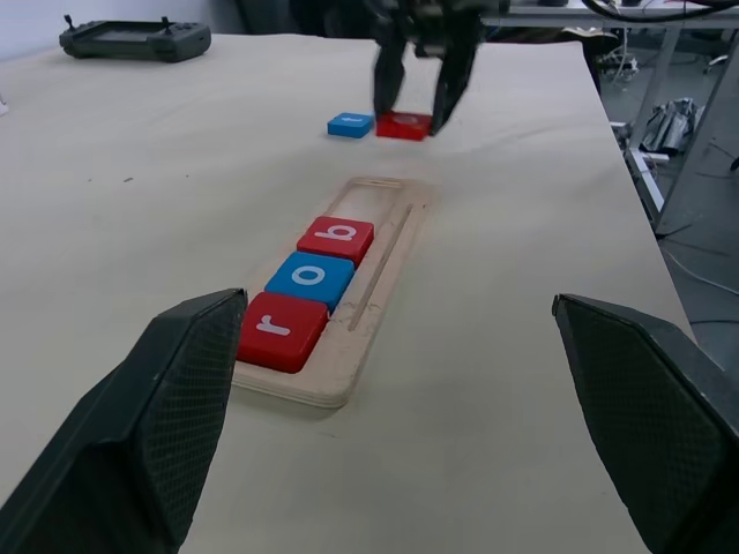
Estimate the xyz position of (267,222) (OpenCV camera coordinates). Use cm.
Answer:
(-6.0, -3.3, 26.5)

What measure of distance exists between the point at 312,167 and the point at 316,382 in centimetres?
19.8

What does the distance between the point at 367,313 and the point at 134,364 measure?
0.443 feet

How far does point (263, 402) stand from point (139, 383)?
109 mm

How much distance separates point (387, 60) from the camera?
308mm

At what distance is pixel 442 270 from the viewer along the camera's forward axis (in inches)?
8.82

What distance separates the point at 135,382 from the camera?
0.201 feet

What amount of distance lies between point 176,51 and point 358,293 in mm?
541

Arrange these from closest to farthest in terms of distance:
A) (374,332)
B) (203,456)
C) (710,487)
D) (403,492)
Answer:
(710,487)
(203,456)
(403,492)
(374,332)

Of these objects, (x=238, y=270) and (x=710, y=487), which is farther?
(x=238, y=270)

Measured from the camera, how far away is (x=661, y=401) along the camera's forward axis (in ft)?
0.222

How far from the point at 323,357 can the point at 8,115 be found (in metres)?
0.483

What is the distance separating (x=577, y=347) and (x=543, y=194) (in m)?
0.214

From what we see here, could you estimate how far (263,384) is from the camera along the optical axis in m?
0.166

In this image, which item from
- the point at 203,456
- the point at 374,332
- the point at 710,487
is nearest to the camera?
the point at 710,487

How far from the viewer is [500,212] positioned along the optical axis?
0.267m

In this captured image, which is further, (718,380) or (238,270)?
(238,270)

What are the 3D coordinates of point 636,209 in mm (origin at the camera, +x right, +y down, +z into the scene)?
(160, -42, 272)

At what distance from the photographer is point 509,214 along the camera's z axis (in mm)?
267

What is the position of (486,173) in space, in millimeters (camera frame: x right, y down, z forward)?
(79, -72, 309)

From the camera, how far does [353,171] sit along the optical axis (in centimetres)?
31.6

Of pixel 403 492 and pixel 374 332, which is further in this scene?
pixel 374 332

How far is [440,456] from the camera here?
14.4cm
